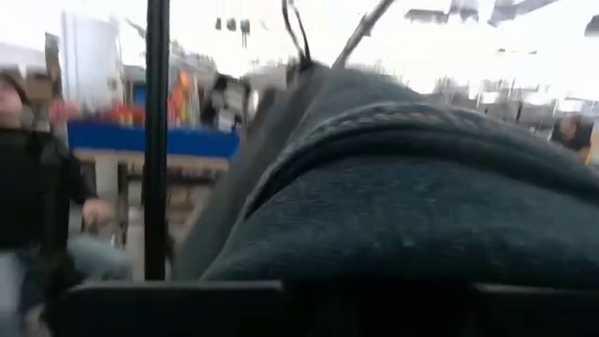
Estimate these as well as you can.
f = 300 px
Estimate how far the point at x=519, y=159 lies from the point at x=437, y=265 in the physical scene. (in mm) 33 mm.
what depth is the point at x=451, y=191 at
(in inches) 2.4 in.
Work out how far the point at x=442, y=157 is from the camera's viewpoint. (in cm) 6.9 cm.
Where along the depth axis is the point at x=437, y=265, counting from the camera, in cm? 5.5 cm.
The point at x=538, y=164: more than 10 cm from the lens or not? No.
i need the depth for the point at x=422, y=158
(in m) 0.069 m.
